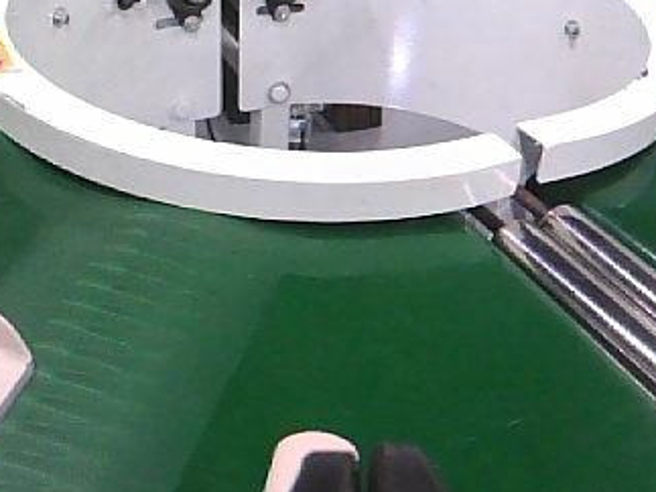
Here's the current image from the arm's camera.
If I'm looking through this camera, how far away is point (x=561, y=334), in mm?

approx. 601 mm

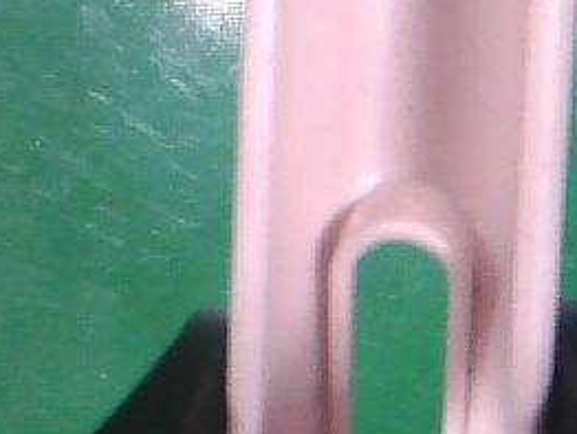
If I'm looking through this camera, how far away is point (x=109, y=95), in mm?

approx. 233 mm

